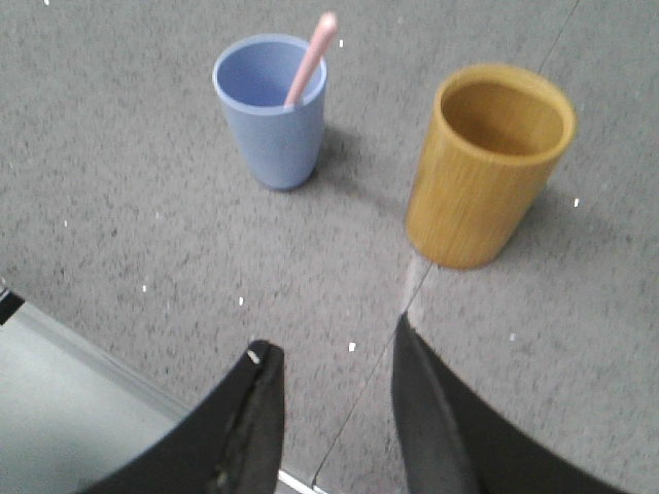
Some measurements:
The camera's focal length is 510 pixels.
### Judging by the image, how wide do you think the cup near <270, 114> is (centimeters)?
Roughly 7.0 centimeters.

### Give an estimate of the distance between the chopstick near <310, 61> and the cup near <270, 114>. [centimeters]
roughly 6.4 centimeters

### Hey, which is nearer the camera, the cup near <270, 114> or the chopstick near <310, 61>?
The chopstick is in front.

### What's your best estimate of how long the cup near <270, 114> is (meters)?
It measures roughly 0.114 meters.

